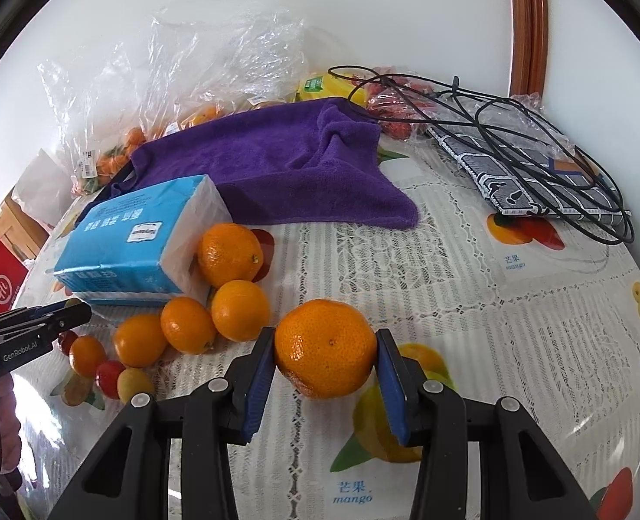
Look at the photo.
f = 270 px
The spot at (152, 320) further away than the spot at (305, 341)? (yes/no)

yes

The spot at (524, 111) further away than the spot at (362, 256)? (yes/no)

yes

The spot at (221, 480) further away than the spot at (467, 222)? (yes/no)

no

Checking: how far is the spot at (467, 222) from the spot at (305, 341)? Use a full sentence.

distance from the spot at (467, 222) to the spot at (305, 341) is roughly 158 millimeters

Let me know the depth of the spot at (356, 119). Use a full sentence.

The distance between the lens and the spot at (356, 119) is 272 millimeters.

